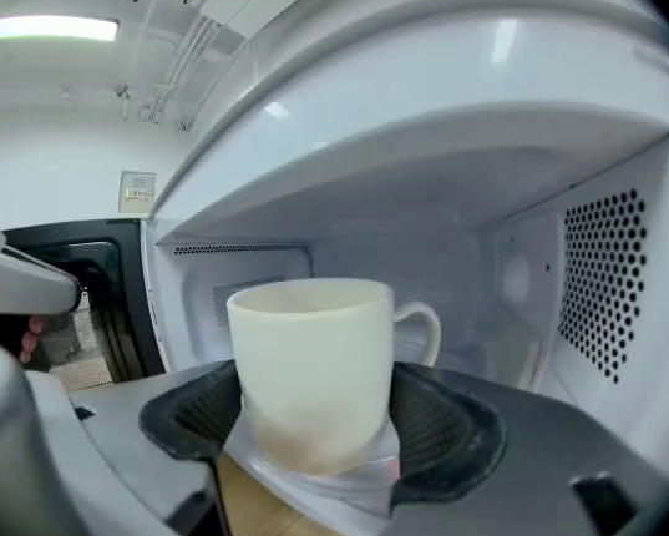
Depth to the cup seen at x=315, y=362, please. Tell me briefly. Somewhere near 5.4 cm.
Out of the spot at pixel x=213, y=106 and the spot at pixel x=151, y=239, which one is the farther away? Answer in a sentence. The more distant is the spot at pixel x=213, y=106.
please estimate depth for the spot at pixel x=150, y=186
Tell me briefly. Close to 153.9 cm.
